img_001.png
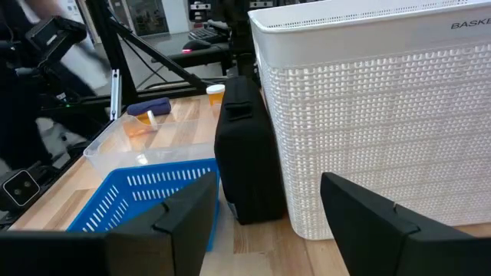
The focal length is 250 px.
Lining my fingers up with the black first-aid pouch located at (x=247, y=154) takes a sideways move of 0.4 in to the left.
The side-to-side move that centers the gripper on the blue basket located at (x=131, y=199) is 6.8 in to the left.
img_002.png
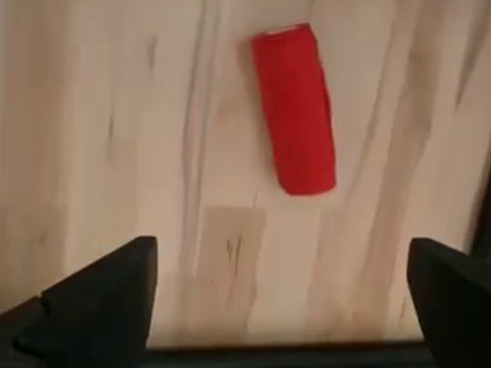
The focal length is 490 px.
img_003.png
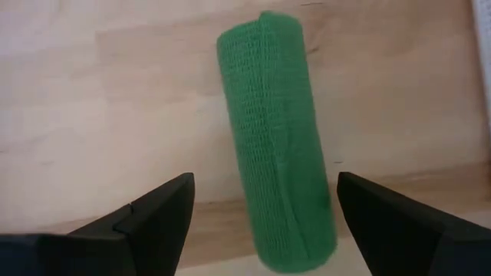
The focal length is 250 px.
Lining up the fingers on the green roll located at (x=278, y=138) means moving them 0.1 in to the right and 0.9 in up.
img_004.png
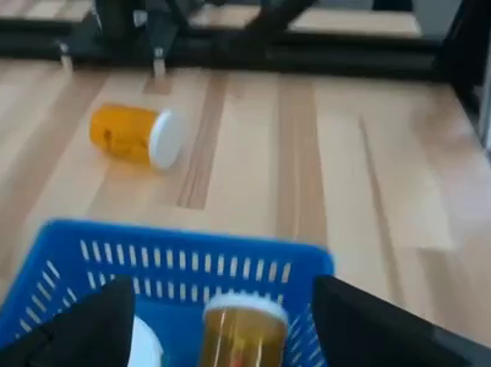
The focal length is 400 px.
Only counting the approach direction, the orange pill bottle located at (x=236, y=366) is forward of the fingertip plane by 1.9 in.
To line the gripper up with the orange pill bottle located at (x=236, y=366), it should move 0.4 in to the right and 2.5 in down.
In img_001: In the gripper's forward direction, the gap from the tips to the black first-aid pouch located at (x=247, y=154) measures 5.2 in.
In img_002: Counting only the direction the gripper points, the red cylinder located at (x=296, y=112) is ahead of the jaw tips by 7.8 in.
